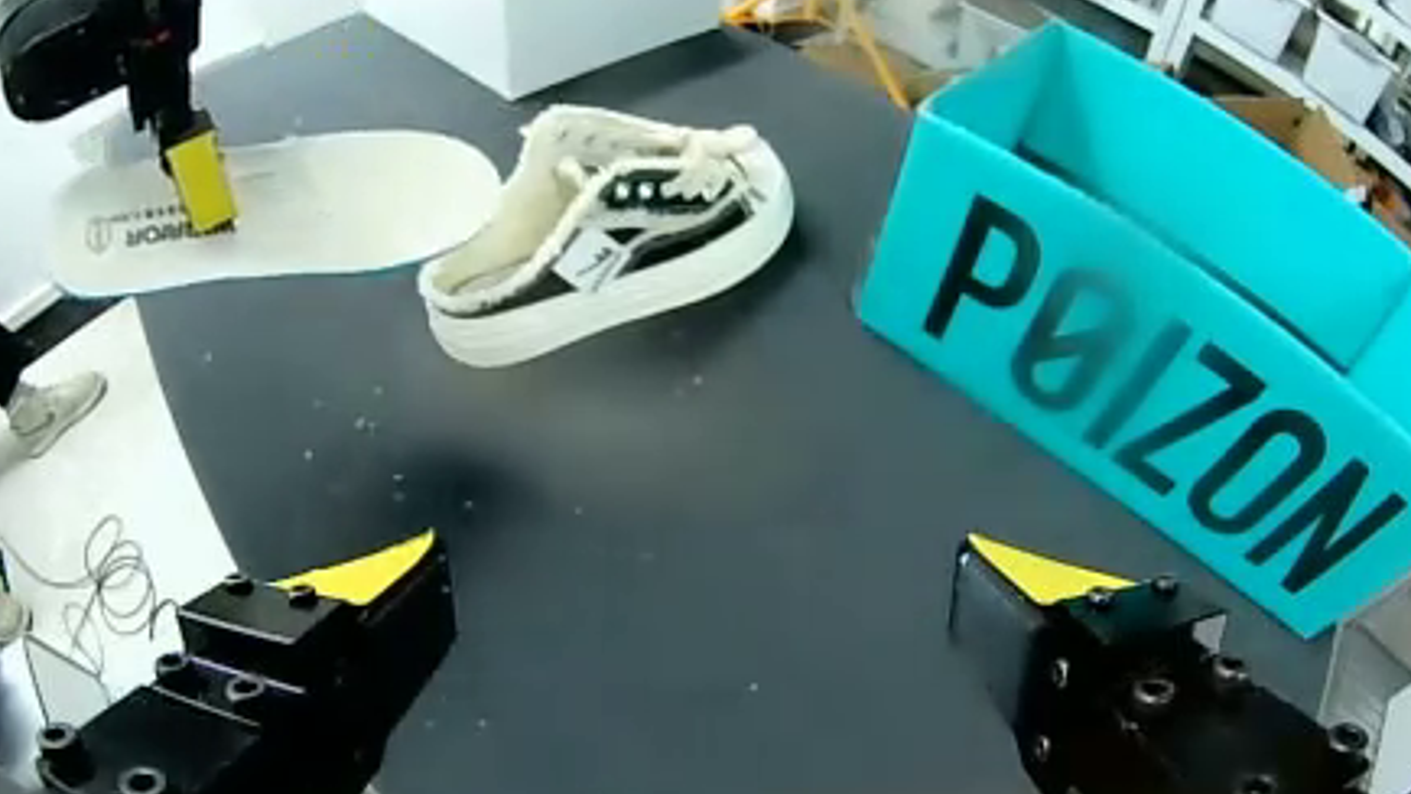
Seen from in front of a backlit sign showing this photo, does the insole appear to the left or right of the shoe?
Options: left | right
left
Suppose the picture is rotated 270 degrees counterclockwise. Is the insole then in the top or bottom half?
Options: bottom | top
top
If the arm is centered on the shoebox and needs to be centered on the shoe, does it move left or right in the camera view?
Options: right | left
left
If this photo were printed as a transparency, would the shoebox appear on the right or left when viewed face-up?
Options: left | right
right
